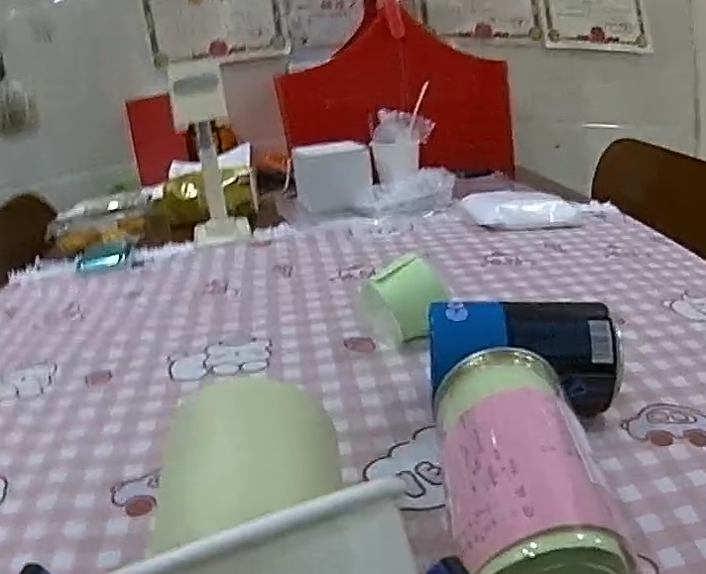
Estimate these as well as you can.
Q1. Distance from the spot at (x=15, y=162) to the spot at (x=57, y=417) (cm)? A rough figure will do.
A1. 101

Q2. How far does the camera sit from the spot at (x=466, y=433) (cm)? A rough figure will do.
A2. 25

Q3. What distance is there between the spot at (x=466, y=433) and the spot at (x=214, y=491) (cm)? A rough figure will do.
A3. 11

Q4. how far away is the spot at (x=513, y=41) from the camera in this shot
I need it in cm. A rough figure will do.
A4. 123

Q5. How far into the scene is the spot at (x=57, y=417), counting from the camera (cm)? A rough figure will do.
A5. 38

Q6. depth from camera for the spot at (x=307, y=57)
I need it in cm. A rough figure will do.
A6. 119

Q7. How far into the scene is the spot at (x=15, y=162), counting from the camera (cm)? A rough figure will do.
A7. 117

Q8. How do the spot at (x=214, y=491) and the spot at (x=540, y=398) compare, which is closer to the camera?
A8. spot at (x=214, y=491)

